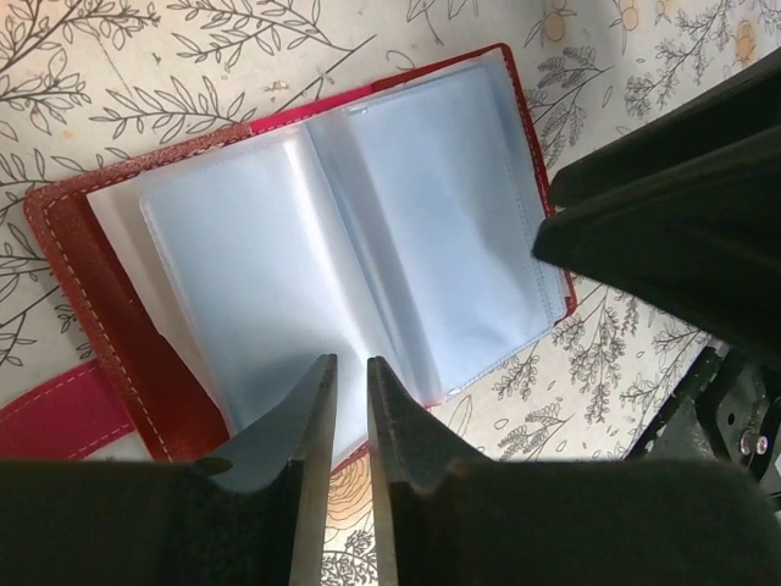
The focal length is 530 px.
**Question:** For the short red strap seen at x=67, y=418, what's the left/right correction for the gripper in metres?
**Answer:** left: 0.069 m

